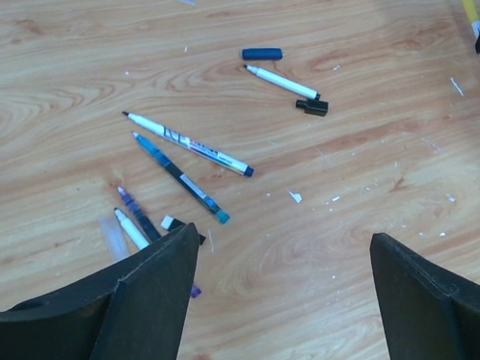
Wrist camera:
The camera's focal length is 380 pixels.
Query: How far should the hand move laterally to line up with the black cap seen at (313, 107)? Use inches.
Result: right by 1.0
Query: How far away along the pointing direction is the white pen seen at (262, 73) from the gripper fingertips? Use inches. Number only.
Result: 10.4
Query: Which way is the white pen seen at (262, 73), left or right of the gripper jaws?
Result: left
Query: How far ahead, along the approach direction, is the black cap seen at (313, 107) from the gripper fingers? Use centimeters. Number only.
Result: 23.9
